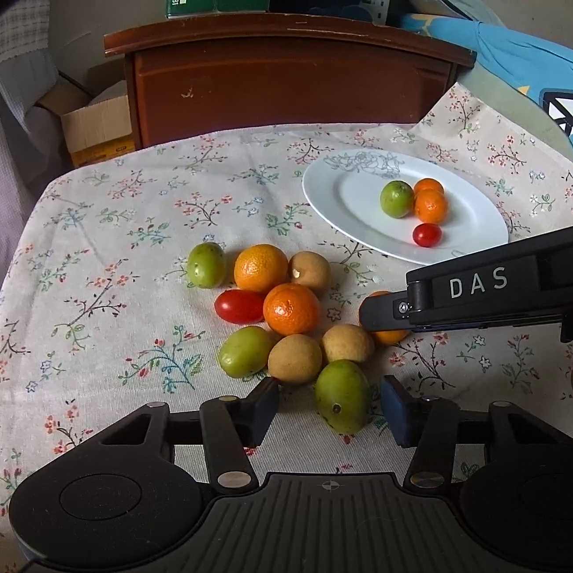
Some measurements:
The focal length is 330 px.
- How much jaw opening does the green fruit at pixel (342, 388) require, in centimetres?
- approximately 2.6 cm
